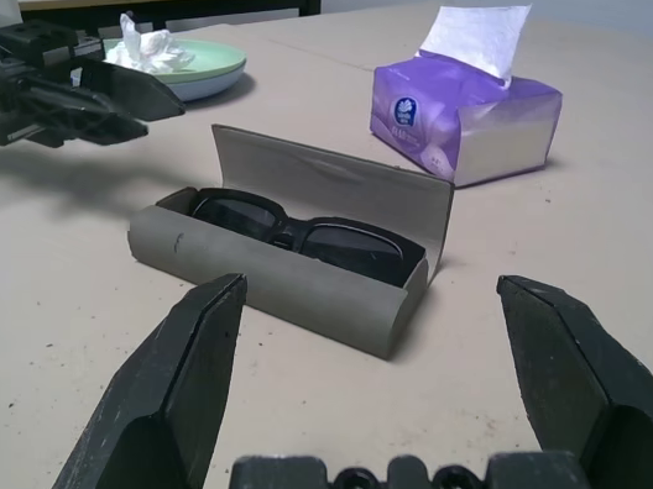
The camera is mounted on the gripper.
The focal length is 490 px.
* **depth to pixel (481, 204):** 337 millimeters.
* **pixel (466, 459) or pixel (167, 476) in front:** Pixel (167, 476).
* **distance between pixel (88, 303) and pixel (343, 380):** 129 millimeters.
